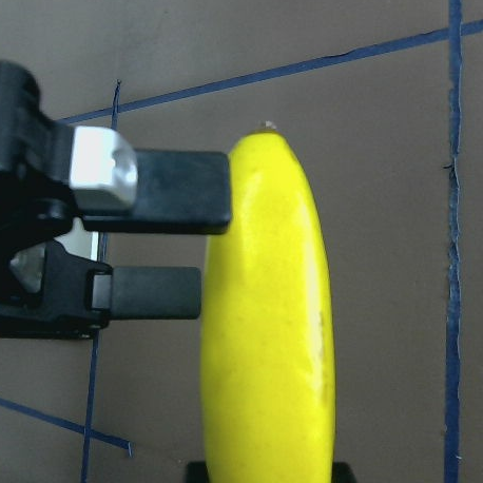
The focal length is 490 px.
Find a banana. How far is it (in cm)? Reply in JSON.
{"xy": [267, 351], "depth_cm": 13.0}
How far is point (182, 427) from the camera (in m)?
0.500
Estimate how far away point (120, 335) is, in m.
0.569
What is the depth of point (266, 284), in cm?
13.5
